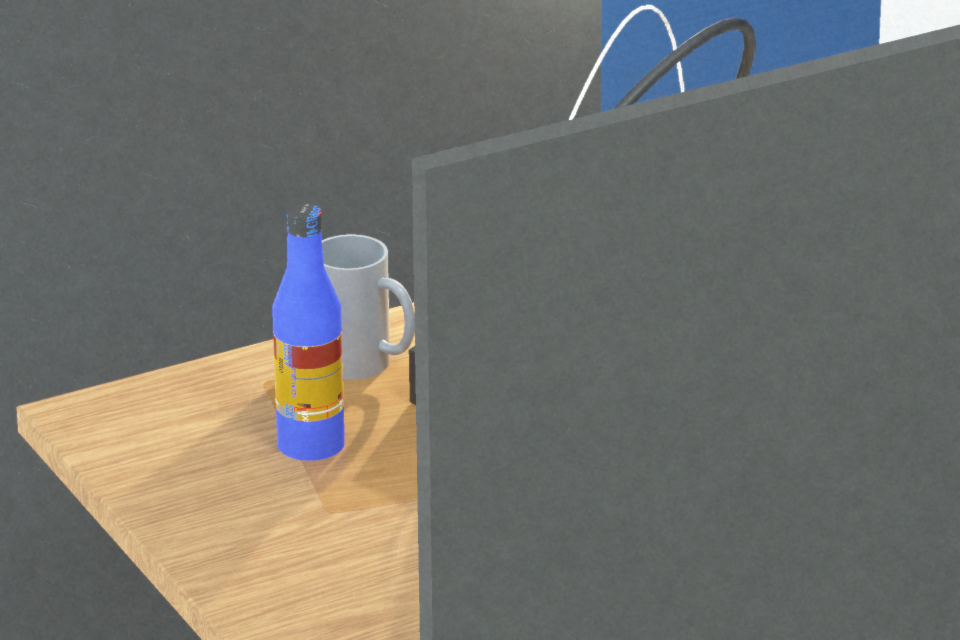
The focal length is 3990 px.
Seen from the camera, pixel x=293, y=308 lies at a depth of 3.45m.
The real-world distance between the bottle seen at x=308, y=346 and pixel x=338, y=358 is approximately 0.04m.
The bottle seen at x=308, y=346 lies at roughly 3.46m from the camera.
